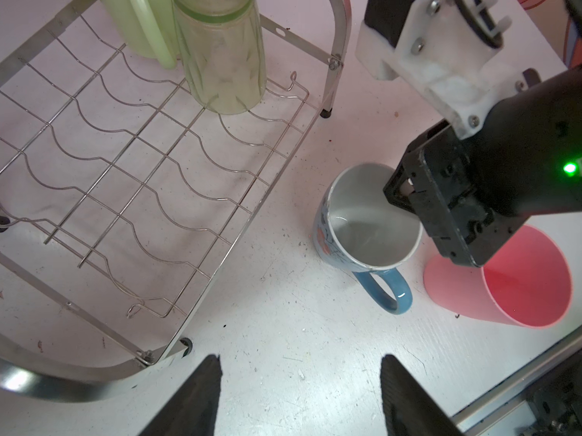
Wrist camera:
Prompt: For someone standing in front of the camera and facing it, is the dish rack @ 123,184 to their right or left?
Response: Right.

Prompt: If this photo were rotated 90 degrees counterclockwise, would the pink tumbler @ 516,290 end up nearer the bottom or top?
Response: Top.

